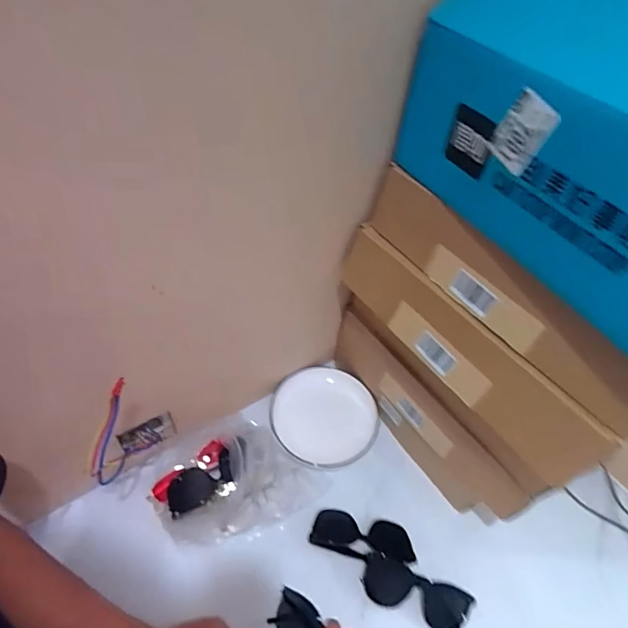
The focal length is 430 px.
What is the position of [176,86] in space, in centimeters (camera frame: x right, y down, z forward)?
(-7.2, -11.9, 22.4)

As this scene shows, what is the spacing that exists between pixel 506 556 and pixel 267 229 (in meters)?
0.572

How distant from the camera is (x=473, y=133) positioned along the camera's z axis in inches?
14.96

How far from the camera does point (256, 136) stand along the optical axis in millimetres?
413

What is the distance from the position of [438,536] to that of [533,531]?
0.150 meters

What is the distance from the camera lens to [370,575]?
1.873 ft

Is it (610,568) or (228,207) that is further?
(610,568)

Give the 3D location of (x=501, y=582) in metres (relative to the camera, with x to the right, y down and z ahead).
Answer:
(0.257, 0.368, 0.596)

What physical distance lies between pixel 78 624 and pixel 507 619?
511 millimetres

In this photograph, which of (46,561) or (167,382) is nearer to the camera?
(46,561)

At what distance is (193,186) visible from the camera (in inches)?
13.74

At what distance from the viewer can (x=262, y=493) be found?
627mm

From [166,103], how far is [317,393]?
554 mm

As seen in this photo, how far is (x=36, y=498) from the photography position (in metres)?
0.556

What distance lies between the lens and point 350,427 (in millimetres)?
691

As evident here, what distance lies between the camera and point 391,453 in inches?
26.83

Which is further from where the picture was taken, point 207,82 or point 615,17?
point 615,17

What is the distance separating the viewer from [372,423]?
69.9cm

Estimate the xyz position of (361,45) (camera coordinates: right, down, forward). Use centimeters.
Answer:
(3.5, -19.6, 31.1)

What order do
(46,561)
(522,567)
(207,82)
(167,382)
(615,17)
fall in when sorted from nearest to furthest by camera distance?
(207,82) < (615,17) < (46,561) < (167,382) < (522,567)

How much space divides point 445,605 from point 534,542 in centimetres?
17.7

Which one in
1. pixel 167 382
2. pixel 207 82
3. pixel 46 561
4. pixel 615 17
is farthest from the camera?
pixel 167 382

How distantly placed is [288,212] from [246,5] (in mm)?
344
